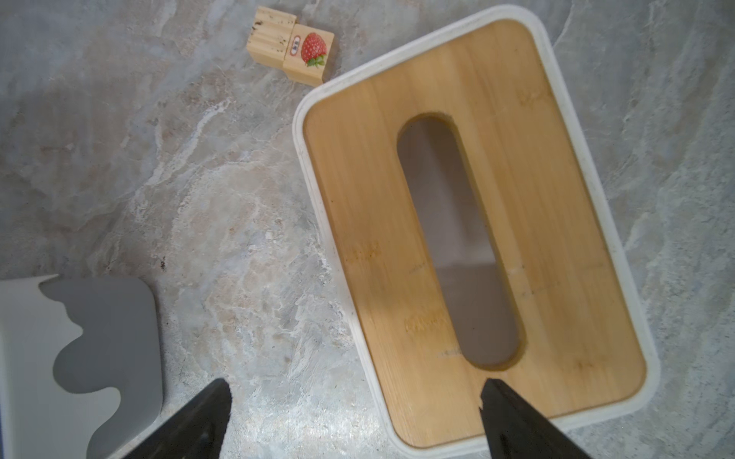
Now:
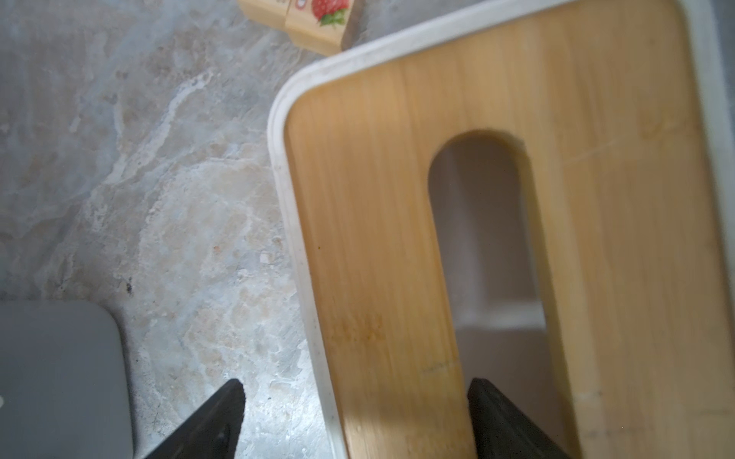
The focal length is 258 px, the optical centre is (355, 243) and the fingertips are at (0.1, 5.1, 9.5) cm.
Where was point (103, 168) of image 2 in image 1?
[146, 173]
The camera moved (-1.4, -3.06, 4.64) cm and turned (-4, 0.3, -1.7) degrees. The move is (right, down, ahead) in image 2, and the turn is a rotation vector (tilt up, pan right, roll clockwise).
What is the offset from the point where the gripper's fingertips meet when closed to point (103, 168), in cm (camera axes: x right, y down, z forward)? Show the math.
In image 1: (146, 173)
Lens distortion: small
Without the rotation = (146, 173) rotated by (4, -0.3, 1.7) degrees = (141, 146)
Parallax in x = 141 − 103 = 38 px
Pixels from centre = 141 − 355 = -214 px
Depth = (focal length × move right − pixels from centre × move ahead) / parallax = (258 × (-1.4) − (-214) × 4.64) / 38 = (-361.2 − (-992.96)) / 38 = 631.76 / 38 = 16.6 cm
Right of the camera ≈ -16.2 cm
Down from the camera ≈ -4.6 cm
From the fingertips = (right, down, depth) − fingertips = (-16.2, -4.6, 16.6) − (0.1, 5.1, 9.5) = (-16.3, -9.7, 7.1) cm
Would closing now pinch that exact spot? no
